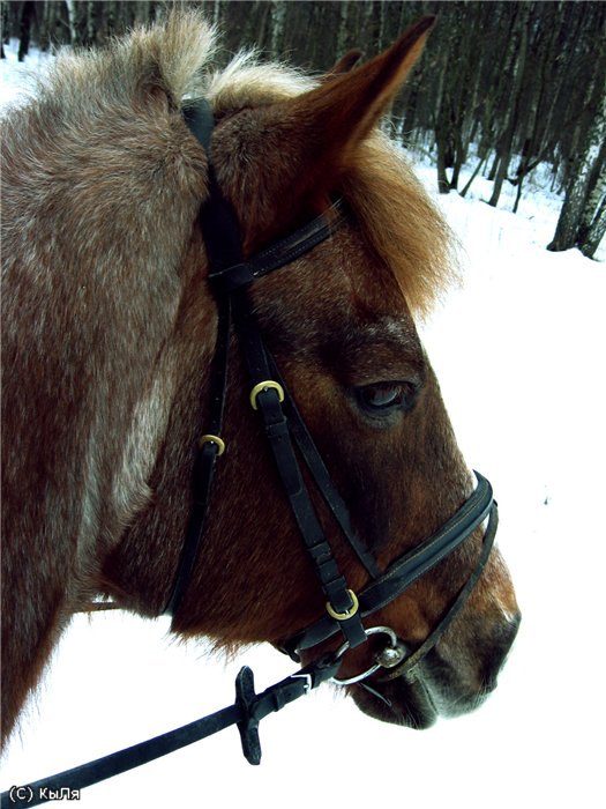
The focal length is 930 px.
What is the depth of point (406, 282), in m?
0.864
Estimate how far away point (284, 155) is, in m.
0.791
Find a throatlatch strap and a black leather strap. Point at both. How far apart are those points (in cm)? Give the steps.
Throatlatch strap: pixel (203, 461), depth ≈ 79.6 cm
Black leather strap: pixel (405, 569), depth ≈ 89.6 cm
Difference in the image plane ≈ 21.4 cm
Depth difference = 89.6 − 79.6 = 10.0 cm
Straight-line distance = √(difference in the image plane² + depth difference²) = √(21.4² + 10.0²) = 23.6 cm
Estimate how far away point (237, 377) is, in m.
0.803
